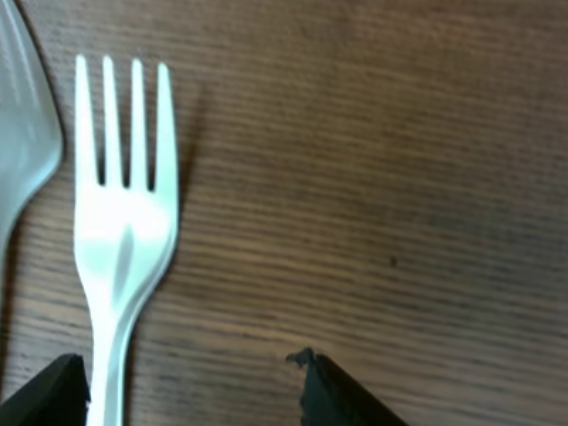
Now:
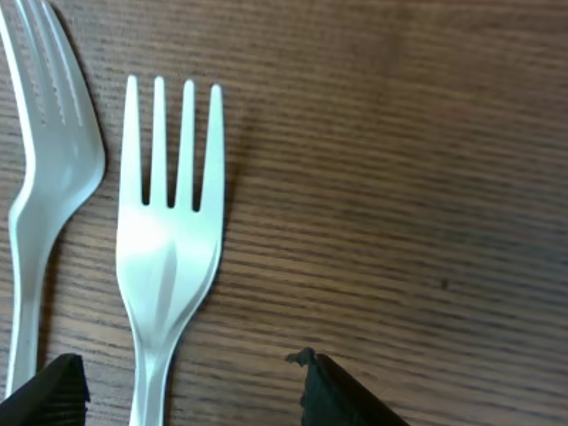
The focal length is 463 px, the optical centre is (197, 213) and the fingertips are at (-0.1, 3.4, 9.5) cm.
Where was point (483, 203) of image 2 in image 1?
[429, 183]
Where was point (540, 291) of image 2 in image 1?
[484, 268]
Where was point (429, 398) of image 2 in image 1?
[381, 372]
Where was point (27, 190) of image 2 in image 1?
out of view
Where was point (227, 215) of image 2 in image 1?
[182, 195]
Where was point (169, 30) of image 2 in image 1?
[124, 13]
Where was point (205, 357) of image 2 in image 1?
[163, 335]
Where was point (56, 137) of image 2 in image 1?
[11, 119]
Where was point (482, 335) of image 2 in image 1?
[430, 311]
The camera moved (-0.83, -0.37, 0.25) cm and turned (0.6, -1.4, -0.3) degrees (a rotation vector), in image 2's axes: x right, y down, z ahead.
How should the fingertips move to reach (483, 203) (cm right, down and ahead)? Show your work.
Same point in image 1: (429, 183)
Lens distortion: small
Corrected for the turn = (429, 183) rotated by (-0.6, 1.4, 0.3) degrees = (443, 189)
Parallax in x = 443 - 483 = -40 px
Pixels from centre = 443 - 197 = 246 px
Depth = (focal length * move right - pixels from centre * move ahead) / parallax = (463 * (-0.83) - 246 * 0.25) / (-40) = (-384.29 - 61.5) / (-40) = -445.79 / (-40) = 11.1 cm
Right of the camera = (x - centre x) * depth / focal length = (483 - 197) * 11.1 / 463 = 6.9 cm
Down from the camera = (y - centre y) * depth / focal length = (203 - 213) * 11.1 / 463 = -0.2 cm
From the fingertips = (right, down, depth) - fingertips = (6.9, -0.2, 11.1) - (-0.1, 3.4, 9.5) = (7.0, -3.6, 1.6) cm
Would closing now pinch that exact spot? no
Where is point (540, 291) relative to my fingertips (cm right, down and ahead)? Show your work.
Same point in image 1: (484, 268)
Lens distortion: small
Corrected for the turn = (484, 268) rotated by (-0.6, 1.4, 0.3) degrees = (500, 275)
Parallax in x = 500 - 540 = -40 px
Pixels from centre = 500 - 197 = 303 px
Depth = (focal length * move right - pixels from centre * move ahead) / parallax = (463 * (-0.83) - 303 * 0.25) / (-40) = (-384.29 - 75.75) / (-40) = -460.04 / (-40) = 11.5 cm
Right of the camera = (x - centre x) * depth / focal length = (540 - 197) * 11.5 / 463 = 8.5 cm
Down from the camera = (y - centre y) * depth / focal length = (291 - 213) * 11.5 / 463 = 1.9 cm
From the fingertips = (right, down, depth) - fingertips = (8.5, 1.9, 11.5) - (-0.1, 3.4, 9.5) = (8.6, -1.5, 2.0) cm
Would closing now pinch that exact spot? no
